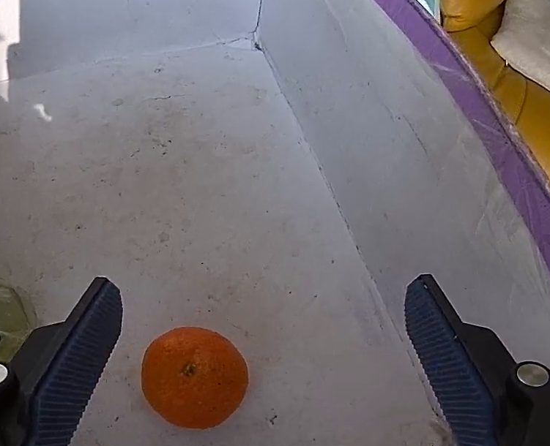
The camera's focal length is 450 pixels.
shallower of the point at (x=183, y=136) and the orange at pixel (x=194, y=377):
the orange at pixel (x=194, y=377)
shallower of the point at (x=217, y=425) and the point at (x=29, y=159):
the point at (x=217, y=425)
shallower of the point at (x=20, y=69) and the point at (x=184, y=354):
the point at (x=184, y=354)
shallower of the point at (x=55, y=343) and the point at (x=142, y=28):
the point at (x=55, y=343)
